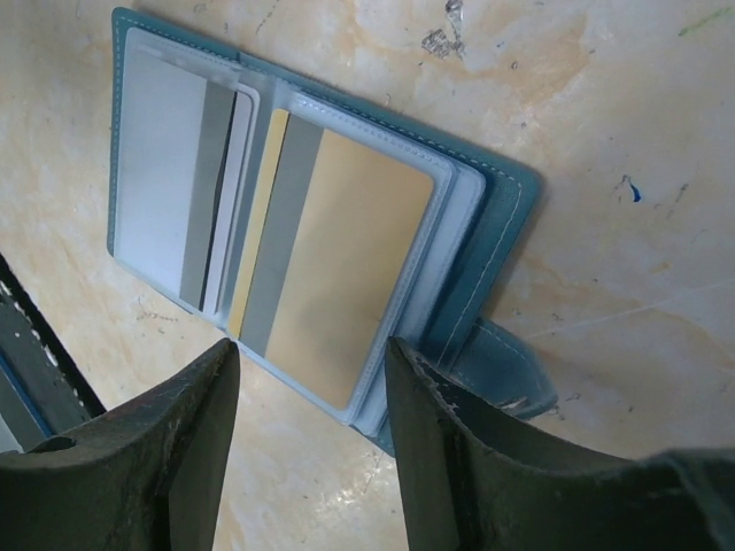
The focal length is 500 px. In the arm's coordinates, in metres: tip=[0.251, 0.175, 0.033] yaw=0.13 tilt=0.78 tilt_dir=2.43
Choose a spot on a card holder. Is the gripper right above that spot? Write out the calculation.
Card holder: at (295, 212)
Where the gripper would land: (332, 334)
Gap right in the picture: about -0.013 m
Gap up in the picture: about 0.037 m
Picture right, in the arm's axes = (cos(yaw), sin(yaw)) = (cos(0.13), sin(0.13)) = (0.992, 0.130)
Picture up, in the arm's axes = (-sin(yaw), cos(yaw)) = (-0.130, 0.992)
Move = gap right * picture right + gap up * picture up = -0.013 * (0.992, 0.130) + 0.037 * (-0.130, 0.992) = (-0.018, 0.035) m
Target = tip + move = (0.251, 0.175) + (-0.018, 0.035) = (0.233, 0.210) m
Distance to move = sqrt((-0.018)^2 + 0.035^2) = 0.039 m
Lined up (within 0.02 m)? 0.039 >= 0.02, so no
